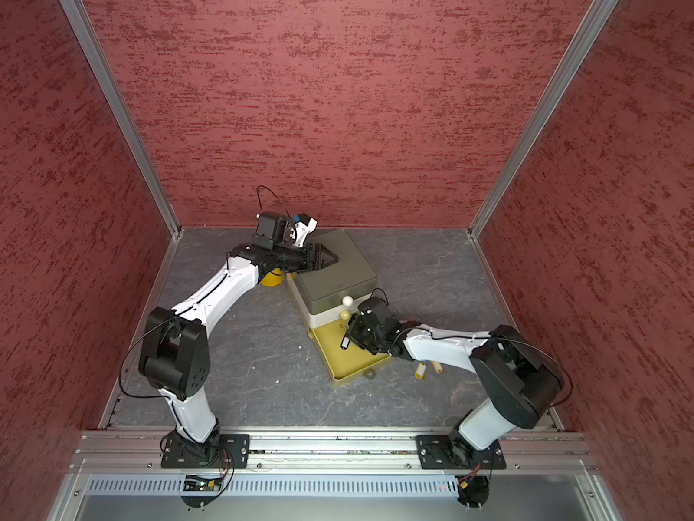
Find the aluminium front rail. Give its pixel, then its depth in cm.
(93, 452), 76.7 cm
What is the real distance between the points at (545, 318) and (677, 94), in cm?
57.4
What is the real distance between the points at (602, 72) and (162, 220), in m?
1.362
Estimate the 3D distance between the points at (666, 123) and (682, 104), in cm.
3.5
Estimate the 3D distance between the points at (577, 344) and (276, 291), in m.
0.836
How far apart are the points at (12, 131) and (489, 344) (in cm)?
93.3
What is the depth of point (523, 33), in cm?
76.4
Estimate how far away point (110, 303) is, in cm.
88.4
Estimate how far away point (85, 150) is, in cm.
77.8
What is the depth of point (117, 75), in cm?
83.7
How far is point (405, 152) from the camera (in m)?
1.007
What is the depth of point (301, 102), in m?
0.882
